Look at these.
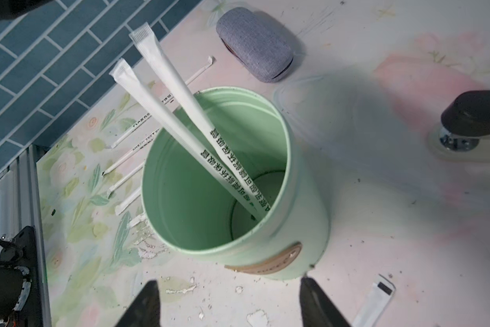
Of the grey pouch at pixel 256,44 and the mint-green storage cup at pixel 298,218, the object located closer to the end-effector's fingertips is the mint-green storage cup.
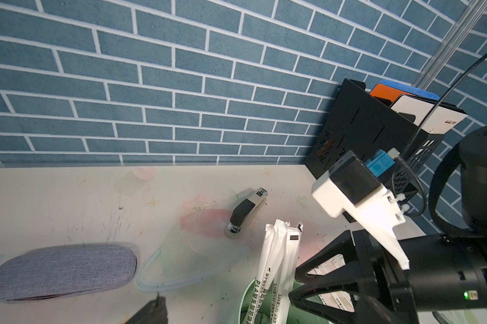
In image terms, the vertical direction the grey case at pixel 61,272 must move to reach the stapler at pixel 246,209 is up.
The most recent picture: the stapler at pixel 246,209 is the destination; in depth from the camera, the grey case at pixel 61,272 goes farther
